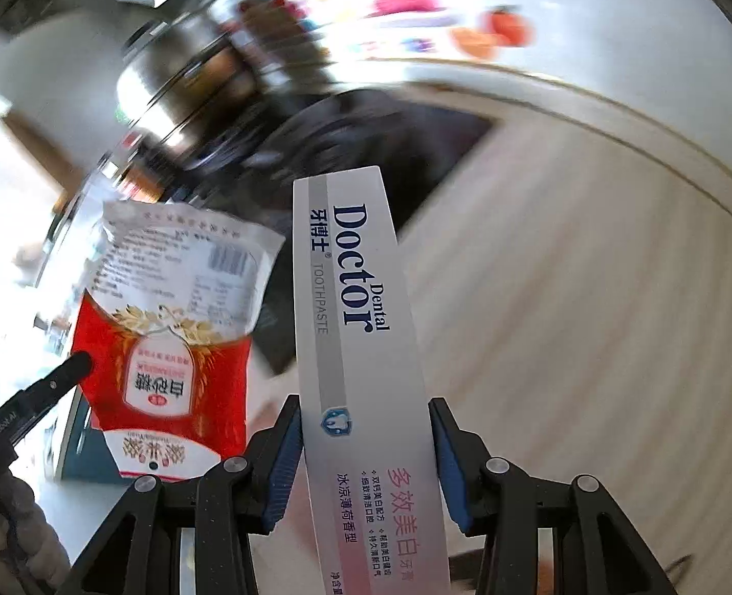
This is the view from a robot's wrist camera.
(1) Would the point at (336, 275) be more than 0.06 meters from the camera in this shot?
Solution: Yes
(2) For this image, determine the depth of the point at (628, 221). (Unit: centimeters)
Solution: About 22.1 centimeters
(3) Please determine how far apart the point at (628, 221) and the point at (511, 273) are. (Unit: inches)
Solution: About 5.5 inches
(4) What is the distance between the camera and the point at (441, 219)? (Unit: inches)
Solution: About 12.5 inches
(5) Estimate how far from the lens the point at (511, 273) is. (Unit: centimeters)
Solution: About 26.2 centimeters
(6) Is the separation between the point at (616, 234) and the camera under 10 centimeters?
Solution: No
